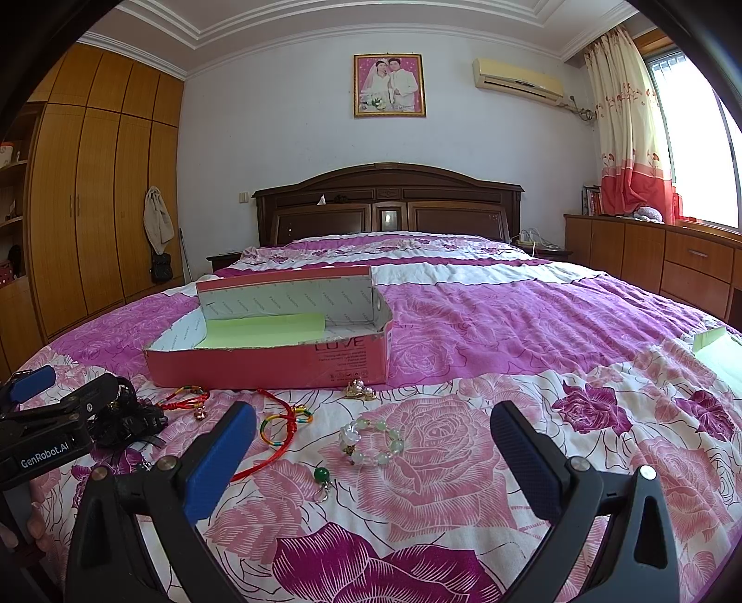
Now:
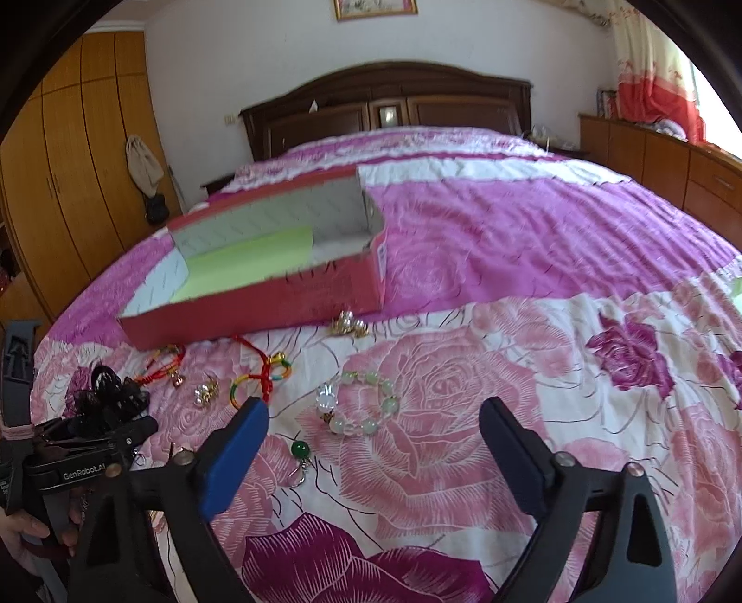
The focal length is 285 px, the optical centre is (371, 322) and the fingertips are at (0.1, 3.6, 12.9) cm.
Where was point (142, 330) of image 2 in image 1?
[166, 367]
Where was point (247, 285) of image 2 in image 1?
[280, 346]
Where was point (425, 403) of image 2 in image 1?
[423, 443]
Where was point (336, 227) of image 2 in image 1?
[345, 317]
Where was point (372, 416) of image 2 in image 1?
[382, 453]
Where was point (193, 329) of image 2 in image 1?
[219, 376]
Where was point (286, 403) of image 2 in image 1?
[310, 441]
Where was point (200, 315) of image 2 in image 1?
[231, 365]
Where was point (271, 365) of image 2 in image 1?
[295, 413]
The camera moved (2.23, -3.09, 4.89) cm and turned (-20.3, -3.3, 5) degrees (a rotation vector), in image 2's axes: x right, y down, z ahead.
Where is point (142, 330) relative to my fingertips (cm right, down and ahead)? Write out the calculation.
Same point in image 1: (166, 367)
Lens distortion: too large to triangulate
Estimated depth ≈ 21.2 cm
Right of the camera ≈ -22.5 cm
Down from the camera ≈ 0.8 cm
From the fingertips = (right, down, depth) − fingertips = (-22.5, 0.8, 21.2) − (0.1, 3.6, 12.9) = (-22.6, -2.8, 8.3) cm
If I closed now, would that point be between the fingertips? no
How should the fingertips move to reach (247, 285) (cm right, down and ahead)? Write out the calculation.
Same point in image 1: (280, 346)
Lens distortion: too large to triangulate
Estimated depth ≈ 18.9 cm
Right of the camera ≈ -8.9 cm
Down from the camera ≈ -2.6 cm
From the fingertips = (right, down, depth) − fingertips = (-8.9, -2.6, 18.9) − (0.1, 3.6, 12.9) = (-9.0, -6.2, 6.0) cm
If I closed now, would that point be between the fingertips? no
